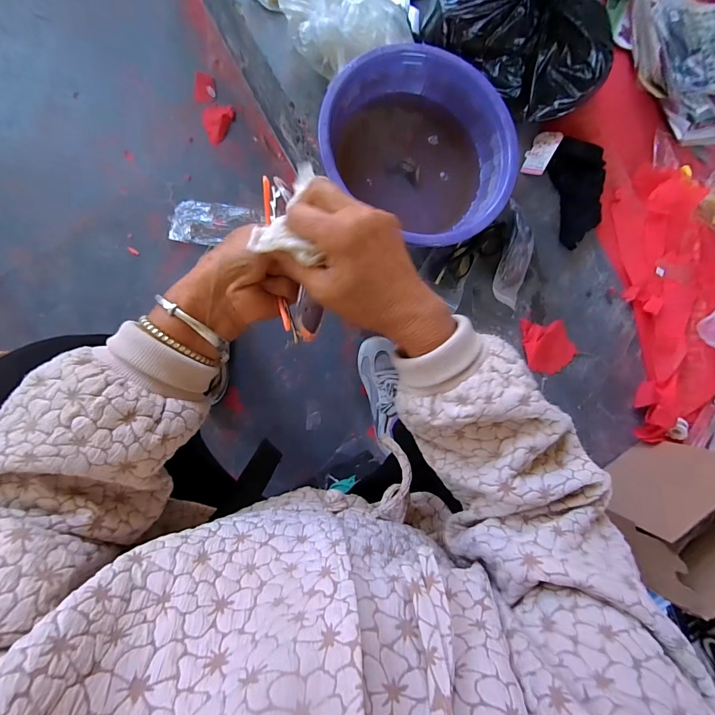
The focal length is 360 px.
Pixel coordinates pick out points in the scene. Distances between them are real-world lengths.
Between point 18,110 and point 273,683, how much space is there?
3.395ft

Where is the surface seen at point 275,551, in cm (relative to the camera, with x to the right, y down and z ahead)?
(-5.0, 11.9, 23.4)

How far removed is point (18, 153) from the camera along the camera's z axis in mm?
685

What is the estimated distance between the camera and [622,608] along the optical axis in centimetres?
20.2

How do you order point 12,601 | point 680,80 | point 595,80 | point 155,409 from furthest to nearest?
point 680,80
point 595,80
point 155,409
point 12,601

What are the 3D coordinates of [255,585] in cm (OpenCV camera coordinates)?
(-5.7, 12.5, 21.0)

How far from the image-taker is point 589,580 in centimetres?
20.8

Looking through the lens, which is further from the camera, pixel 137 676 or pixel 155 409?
pixel 155 409

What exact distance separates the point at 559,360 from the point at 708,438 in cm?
33.8

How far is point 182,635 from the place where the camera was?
0.591 feet

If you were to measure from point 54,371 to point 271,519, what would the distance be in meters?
0.166

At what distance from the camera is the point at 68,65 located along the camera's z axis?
0.703 m

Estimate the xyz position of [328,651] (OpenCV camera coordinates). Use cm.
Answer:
(-1.2, 12.1, 15.9)

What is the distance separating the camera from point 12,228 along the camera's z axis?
677 mm

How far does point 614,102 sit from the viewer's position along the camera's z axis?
25.77 inches

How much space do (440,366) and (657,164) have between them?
2.541ft

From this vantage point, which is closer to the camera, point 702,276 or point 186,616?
point 186,616

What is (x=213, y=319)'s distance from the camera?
26.4 cm

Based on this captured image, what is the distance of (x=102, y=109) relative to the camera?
71.1 centimetres

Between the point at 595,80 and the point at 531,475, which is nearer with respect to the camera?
the point at 531,475

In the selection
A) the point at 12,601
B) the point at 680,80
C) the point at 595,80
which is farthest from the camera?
the point at 680,80

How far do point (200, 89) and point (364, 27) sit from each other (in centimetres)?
41.9

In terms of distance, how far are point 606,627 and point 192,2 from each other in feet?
3.767
